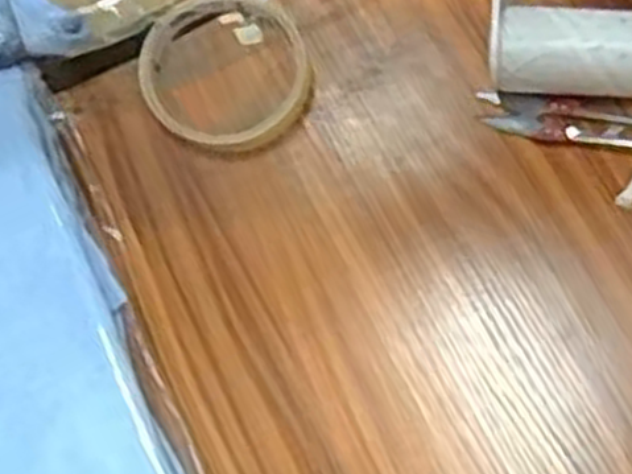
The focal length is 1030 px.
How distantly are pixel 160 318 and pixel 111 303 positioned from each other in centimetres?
3.9

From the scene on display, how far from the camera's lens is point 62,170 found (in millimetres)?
500

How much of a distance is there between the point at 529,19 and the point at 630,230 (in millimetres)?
113

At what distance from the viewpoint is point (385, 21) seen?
543 mm

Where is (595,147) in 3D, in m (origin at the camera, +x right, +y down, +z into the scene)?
(0.137, -0.044, 0.492)

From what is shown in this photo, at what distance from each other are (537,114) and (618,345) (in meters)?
0.121

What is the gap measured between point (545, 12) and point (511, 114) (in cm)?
5.4

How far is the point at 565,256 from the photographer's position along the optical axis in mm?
483

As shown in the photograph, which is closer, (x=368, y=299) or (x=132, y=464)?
(x=132, y=464)

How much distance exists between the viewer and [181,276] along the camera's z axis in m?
0.514

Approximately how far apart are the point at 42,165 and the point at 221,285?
94 millimetres

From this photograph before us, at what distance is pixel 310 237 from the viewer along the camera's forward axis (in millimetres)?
517

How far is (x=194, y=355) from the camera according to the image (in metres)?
0.498

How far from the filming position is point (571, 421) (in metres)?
0.464

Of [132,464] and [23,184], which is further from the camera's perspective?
[23,184]

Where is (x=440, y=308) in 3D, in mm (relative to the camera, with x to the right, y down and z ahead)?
(59, 34, 491)

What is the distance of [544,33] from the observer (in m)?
0.483

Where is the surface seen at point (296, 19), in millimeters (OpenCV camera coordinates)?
(-9, -114, 554)

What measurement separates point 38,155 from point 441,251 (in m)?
0.186

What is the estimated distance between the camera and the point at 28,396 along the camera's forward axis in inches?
17.78
